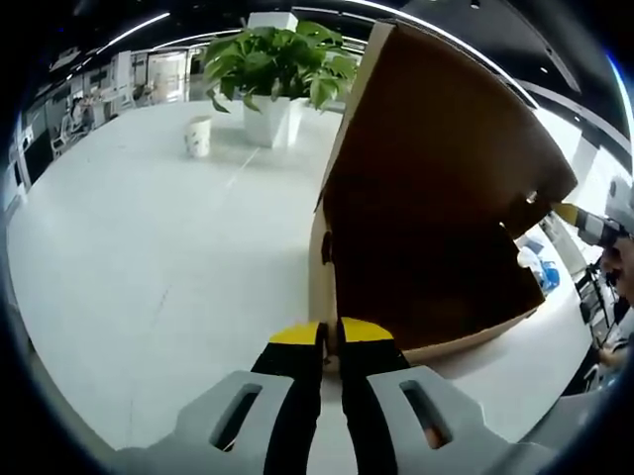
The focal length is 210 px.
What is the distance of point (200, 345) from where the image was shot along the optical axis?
0.145 meters

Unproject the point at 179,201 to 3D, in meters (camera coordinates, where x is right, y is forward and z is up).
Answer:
(-0.231, 0.272, 0.043)

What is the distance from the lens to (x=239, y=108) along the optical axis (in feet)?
2.373

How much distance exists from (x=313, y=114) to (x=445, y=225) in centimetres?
77.0

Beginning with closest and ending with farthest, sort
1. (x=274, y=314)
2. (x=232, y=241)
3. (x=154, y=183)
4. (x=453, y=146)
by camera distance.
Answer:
(x=453, y=146) < (x=274, y=314) < (x=232, y=241) < (x=154, y=183)

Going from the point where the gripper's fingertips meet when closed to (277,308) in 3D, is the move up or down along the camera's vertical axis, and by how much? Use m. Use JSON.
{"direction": "down", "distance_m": 0.029}

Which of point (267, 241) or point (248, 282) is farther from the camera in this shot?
point (267, 241)

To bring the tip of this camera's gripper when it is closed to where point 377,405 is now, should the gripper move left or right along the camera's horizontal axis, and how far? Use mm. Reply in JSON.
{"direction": "right", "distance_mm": 17}

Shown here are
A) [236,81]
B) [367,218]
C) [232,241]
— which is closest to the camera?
[367,218]

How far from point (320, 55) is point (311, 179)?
0.936 ft

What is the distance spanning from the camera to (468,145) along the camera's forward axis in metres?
0.144

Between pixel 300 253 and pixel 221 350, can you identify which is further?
pixel 300 253

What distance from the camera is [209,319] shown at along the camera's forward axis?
6.58 inches

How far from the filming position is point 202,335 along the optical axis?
0.501 ft

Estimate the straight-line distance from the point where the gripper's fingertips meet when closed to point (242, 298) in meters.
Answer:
0.110

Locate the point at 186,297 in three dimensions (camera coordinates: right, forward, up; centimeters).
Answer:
(-14.5, 17.5, -7.2)

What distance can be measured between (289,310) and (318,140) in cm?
48.6

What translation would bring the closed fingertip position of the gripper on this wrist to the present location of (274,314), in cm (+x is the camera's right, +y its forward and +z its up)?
(-4.7, 6.6, -3.4)

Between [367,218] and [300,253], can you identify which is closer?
[367,218]

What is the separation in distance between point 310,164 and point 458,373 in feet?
1.451

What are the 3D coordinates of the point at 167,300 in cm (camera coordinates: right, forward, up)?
(-16.6, 16.5, -7.6)

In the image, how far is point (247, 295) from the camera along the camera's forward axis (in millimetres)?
197

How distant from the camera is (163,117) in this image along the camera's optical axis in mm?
601

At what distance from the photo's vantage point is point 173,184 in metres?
0.298

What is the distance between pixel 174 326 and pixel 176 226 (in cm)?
14.5

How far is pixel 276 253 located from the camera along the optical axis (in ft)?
0.803

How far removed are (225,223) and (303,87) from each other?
1.008 ft
